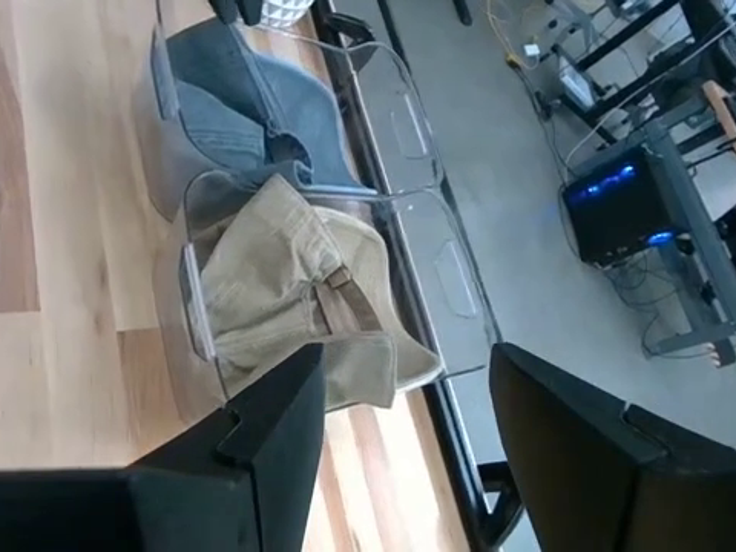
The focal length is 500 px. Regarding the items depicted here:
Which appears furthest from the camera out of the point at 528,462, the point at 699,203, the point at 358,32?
the point at 699,203

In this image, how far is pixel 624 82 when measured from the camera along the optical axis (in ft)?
13.259

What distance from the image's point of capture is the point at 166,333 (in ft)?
1.203

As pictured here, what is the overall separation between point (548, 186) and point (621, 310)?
0.895 metres

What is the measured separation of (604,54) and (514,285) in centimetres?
257.7

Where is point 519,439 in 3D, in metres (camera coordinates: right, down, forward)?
(0.028, 0.030, 0.090)

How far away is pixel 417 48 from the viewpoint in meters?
2.849

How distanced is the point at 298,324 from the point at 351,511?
16.1cm

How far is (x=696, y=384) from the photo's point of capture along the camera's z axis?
327.4 cm

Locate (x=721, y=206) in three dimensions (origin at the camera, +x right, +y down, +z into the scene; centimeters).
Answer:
(203.3, -40.1, 283.3)

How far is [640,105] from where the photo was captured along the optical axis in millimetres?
3650

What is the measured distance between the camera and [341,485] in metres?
0.410

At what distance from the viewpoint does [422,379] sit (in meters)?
0.387

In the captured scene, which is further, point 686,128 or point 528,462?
point 686,128

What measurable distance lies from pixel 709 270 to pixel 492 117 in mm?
1475

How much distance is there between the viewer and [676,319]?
3186mm

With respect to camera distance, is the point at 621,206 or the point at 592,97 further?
the point at 592,97
